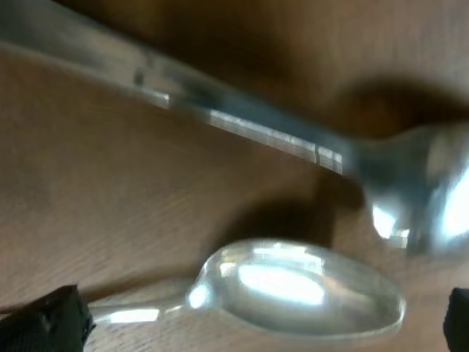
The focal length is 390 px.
Question: How far left or right should I steer the arm to line up with the spoon seen at <462, 189>?
A. left by 6 cm B. right by 6 cm
Answer: B

Question: fingertips to the spoon seen at <462, 189>, forward component along the gripper's axis only? Roughly is fine.
Answer: 2 cm

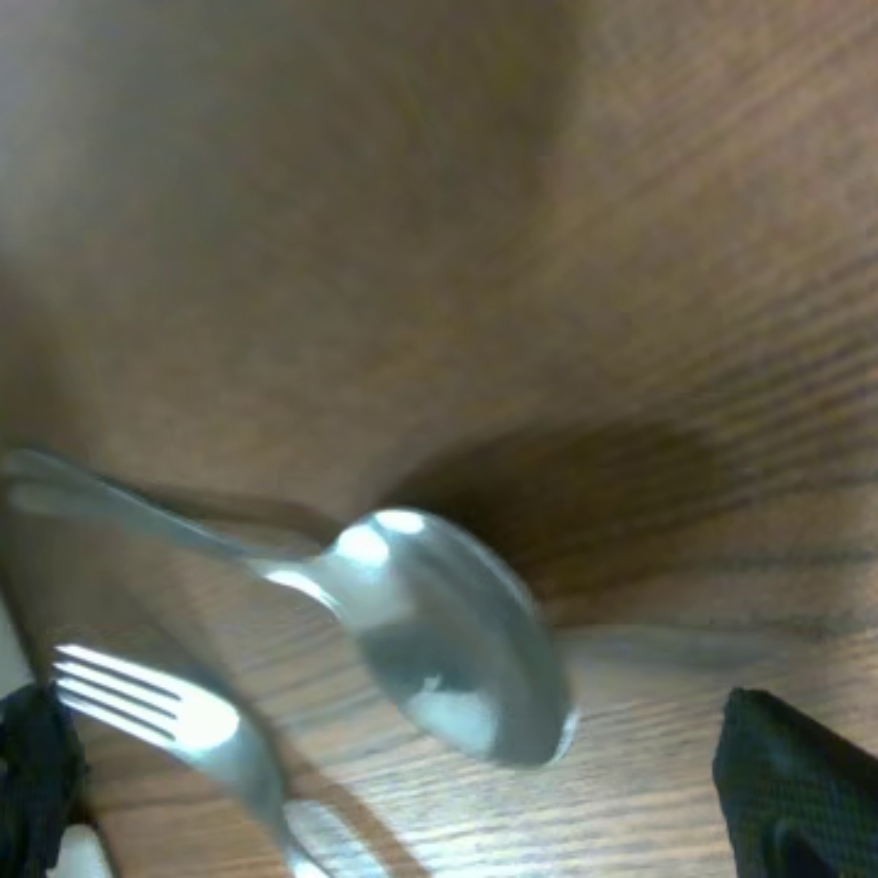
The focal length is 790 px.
Question: How far left or right should I steer the arm to line up with the metal fork?
A. left by 7 cm B. right by 7 cm
Answer: A

Question: fingertips to the spoon seen at <428, 598>, forward component along the gripper's axis only?
A. 7 cm B. 4 cm
Answer: B

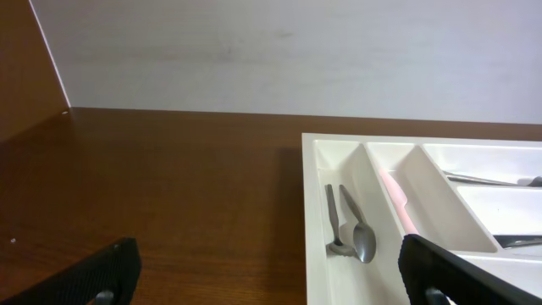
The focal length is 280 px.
Question: How far left or right should I steer the arm to line up with the spoon seen at <364, 233>?
A. left by 10 cm B. right by 10 cm
Answer: B

Question: fingertips to the spoon seen at <364, 233>, forward component along the gripper's axis only?
A. 16 cm B. 10 cm C. 26 cm
Answer: A

